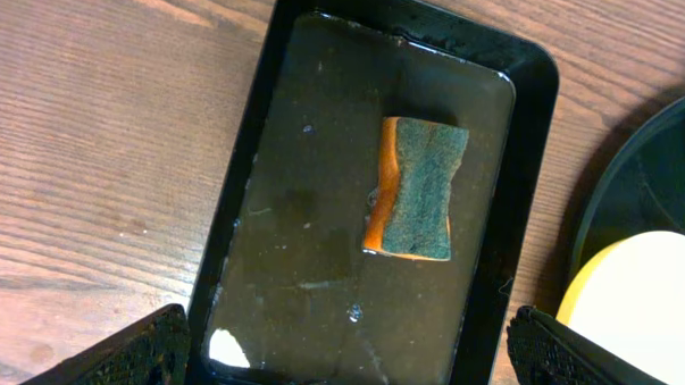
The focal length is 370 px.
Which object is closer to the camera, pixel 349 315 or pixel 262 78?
pixel 262 78

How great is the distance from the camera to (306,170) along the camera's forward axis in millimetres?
251

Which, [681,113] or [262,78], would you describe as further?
[681,113]

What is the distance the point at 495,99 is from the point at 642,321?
0.667ft

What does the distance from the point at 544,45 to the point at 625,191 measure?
13.1cm

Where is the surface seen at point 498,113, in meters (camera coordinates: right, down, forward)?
(0.115, -0.059, 0.270)

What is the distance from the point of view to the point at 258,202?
0.246 metres

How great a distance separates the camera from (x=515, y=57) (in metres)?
0.249

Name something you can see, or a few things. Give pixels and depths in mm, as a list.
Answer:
- sponge [416,189]: 231 mm

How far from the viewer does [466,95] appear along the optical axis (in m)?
0.268

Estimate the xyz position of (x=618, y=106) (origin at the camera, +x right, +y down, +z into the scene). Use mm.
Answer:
(222, -70, 290)

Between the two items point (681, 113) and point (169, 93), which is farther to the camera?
point (681, 113)

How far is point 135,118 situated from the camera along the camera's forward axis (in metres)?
0.239

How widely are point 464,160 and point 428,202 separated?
0.185 feet

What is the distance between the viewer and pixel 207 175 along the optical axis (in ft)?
0.802

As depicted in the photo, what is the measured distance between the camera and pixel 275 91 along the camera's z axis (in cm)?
24.9

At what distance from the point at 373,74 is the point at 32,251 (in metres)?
0.246

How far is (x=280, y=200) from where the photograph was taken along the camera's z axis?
248mm
